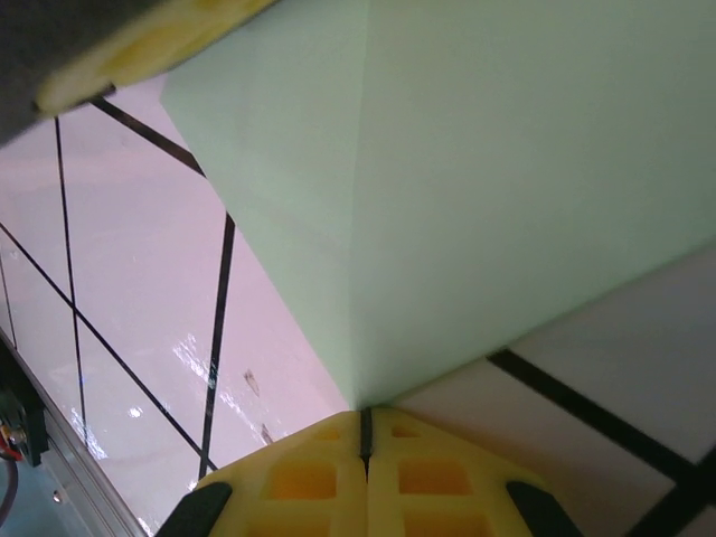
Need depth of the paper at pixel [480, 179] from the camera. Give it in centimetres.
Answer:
About 6.7 centimetres
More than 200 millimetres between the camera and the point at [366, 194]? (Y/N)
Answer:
N
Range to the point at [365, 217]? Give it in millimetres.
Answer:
About 82 millimetres
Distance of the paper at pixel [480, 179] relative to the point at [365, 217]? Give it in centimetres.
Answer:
About 2.3 centimetres
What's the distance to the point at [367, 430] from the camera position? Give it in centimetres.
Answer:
About 8.0 centimetres
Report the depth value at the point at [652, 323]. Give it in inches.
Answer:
About 2.3 inches
